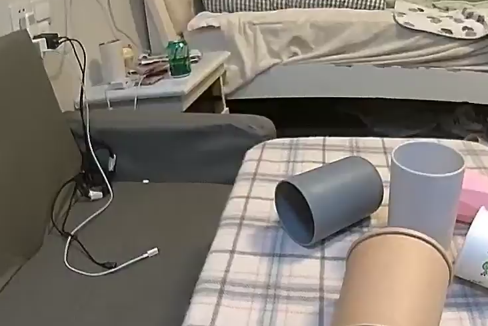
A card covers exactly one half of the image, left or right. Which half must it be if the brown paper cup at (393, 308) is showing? left
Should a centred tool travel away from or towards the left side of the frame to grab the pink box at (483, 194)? away from
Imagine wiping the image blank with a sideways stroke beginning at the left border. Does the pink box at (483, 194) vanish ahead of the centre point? no
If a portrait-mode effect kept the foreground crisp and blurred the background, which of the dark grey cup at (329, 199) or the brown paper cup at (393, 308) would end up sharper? the brown paper cup
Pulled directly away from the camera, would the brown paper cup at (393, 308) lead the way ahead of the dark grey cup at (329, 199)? no
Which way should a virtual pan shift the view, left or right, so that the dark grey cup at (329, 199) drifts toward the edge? left
